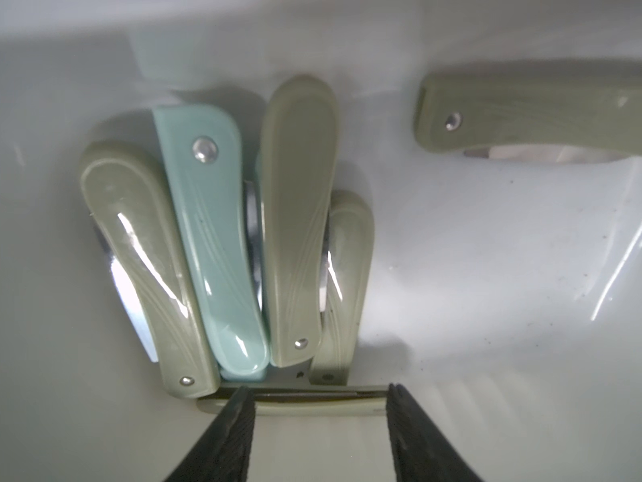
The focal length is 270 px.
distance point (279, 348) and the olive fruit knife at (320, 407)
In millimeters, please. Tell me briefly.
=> Roughly 44 millimeters.
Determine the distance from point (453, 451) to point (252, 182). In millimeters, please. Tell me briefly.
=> Just about 86 millimeters.
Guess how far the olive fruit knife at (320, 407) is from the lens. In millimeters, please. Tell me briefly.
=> Roughly 131 millimeters from the viewpoint.
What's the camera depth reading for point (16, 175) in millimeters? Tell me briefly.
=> Depth: 90 millimeters.
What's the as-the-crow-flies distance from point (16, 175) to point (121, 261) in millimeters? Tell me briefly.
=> 48 millimeters or so.
